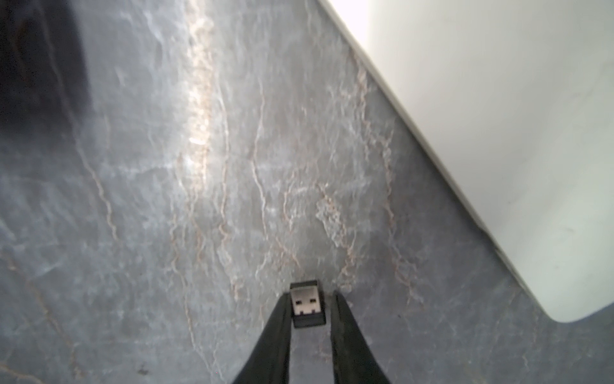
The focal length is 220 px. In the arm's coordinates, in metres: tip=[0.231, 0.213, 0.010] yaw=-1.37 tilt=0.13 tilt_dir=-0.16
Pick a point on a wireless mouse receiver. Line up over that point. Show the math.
Wireless mouse receiver: pixel (306, 304)
Spot straight below the gripper: (310, 309)
Gap right in the picture ≈ -0.002 m
Gap up in the picture ≈ 0.006 m
Picture right, in the arm's axes = (cos(yaw), sin(yaw)) = (cos(-1.37), sin(-1.37)) = (0.199, -0.980)
Picture up, in the arm's axes = (-sin(yaw), cos(yaw)) = (0.980, 0.199)
Move = gap right × picture right + gap up × picture up = -0.002 × (0.199, -0.980) + 0.006 × (0.980, 0.199) = (0.005, 0.003) m
Target = tip + move = (0.231, 0.213) + (0.005, 0.003) = (0.236, 0.216) m
Length of the move = √(0.005² + 0.003²) = 0.006 m
Lined up before the move (within 0.02 m)? 0.006 < 0.02, so yes
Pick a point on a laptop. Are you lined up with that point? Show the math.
Laptop: pixel (499, 116)
Spot straight below the gripper: (310, 309)
Gap right in the picture ≈ 0.049 m
Gap up in the picture ≈ 0.078 m
Picture right, in the arm's axes = (cos(yaw), sin(yaw)) = (cos(-1.37), sin(-1.37)) = (0.199, -0.980)
Picture up, in the arm's axes = (-sin(yaw), cos(yaw)) = (0.980, 0.199)
Move = gap right × picture right + gap up × picture up = 0.049 × (0.199, -0.980) + 0.078 × (0.980, 0.199) = (0.086, -0.032) m
Target = tip + move = (0.231, 0.213) + (0.086, -0.032) = (0.317, 0.181) m
Length of the move = √(0.086² + (-0.032)²) = 0.092 m
Lined up (within 0.02 m)? 0.092 ≥ 0.02, so no
